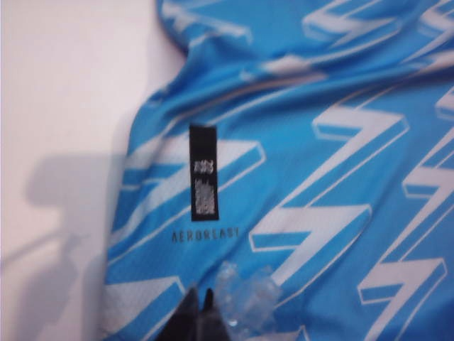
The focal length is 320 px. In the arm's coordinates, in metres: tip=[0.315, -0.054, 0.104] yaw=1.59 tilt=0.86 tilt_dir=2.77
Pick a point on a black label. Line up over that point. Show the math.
Black label: pixel (204, 178)
Going straight down, the gripper lands at: (157, 285)
Offset right in the picture ≈ 0.022 m
Offset up in the picture ≈ 0.054 m
Picture right, in the arm's axes = (cos(yaw), sin(yaw)) = (cos(1.59), sin(1.59)) = (-0.019, 1.000)
Picture up, in the arm's axes = (-sin(yaw), cos(yaw)) = (-1.000, -0.019)
Move = offset right * picture right + offset up * picture up = 0.022 * (-0.019, 1.000) + 0.054 * (-1.000, -0.019) = (-0.054, 0.021) m
Goal = tip + move = (0.315, -0.054) + (-0.054, 0.021) = (0.261, -0.033) m
Distance to move = sqrt((-0.054)^2 + 0.021^2) = 0.058 m
Lined up before the move (within 0.02 m)? 0.058 >= 0.02, so no
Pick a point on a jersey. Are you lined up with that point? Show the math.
Jersey: pixel (319, 141)
Going straight down, the gripper lands at: (157, 285)
Offset right in the picture ≈ 0.103 m
Offset up in the picture ≈ 0.090 m
Picture right, in the arm's axes = (cos(yaw), sin(yaw)) = (cos(1.59), sin(1.59)) = (-0.019, 1.000)
Picture up, in the arm's axes = (-sin(yaw), cos(yaw)) = (-1.000, -0.019)
Move = offset right * picture right + offset up * picture up = 0.103 * (-0.019, 1.000) + 0.090 * (-1.000, -0.019) = (-0.092, 0.101) m
Goal = tip + move = (0.315, -0.054) + (-0.092, 0.101) = (0.223, 0.047) m
Distance to move = sqrt((-0.092)^2 + 0.101^2) = 0.137 m
Lined up (within 0.02 m)? 0.137 >= 0.02, so no
